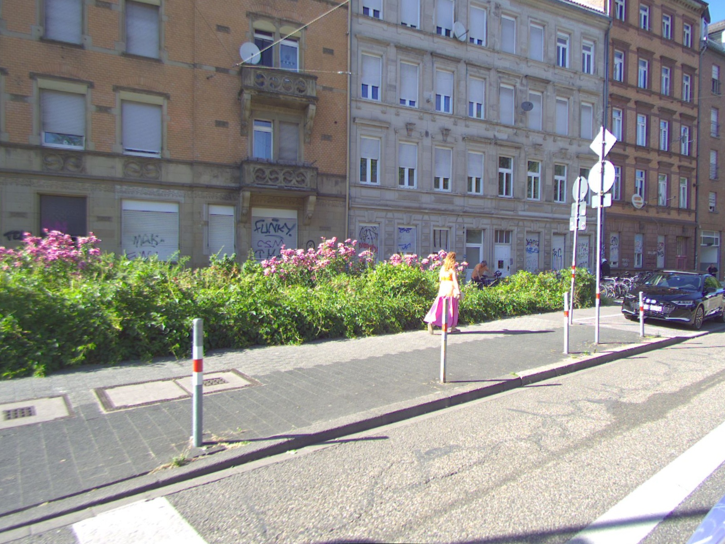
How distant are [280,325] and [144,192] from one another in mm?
10954

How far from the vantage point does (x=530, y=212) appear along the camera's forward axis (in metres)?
22.5

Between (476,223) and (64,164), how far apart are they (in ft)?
54.3

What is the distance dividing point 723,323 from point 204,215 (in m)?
16.9

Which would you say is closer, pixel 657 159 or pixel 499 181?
pixel 499 181

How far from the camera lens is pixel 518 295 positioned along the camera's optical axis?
13190 millimetres

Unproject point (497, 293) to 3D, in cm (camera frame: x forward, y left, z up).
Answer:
(1418, -433, -65)

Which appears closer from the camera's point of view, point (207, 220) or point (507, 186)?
point (207, 220)

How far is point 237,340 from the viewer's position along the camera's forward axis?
7.48 metres

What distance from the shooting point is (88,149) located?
50.9 feet

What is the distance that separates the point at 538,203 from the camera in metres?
22.7

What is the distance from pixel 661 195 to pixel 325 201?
2127 cm

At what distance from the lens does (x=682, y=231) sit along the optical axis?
2744cm

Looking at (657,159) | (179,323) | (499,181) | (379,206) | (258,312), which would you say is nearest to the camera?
(179,323)

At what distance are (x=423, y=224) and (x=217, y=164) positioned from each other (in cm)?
901

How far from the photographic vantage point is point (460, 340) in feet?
27.4

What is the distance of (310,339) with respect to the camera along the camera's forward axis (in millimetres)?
8170

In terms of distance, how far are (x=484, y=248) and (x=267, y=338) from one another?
53.0 feet

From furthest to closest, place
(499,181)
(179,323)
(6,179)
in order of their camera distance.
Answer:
(499,181), (6,179), (179,323)

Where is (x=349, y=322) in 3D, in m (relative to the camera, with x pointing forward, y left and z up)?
(8.88, 0.25, -0.94)

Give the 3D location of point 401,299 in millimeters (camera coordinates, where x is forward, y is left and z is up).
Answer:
(10196, -890, -603)

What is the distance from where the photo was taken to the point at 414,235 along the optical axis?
20365 mm

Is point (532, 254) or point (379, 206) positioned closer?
point (379, 206)
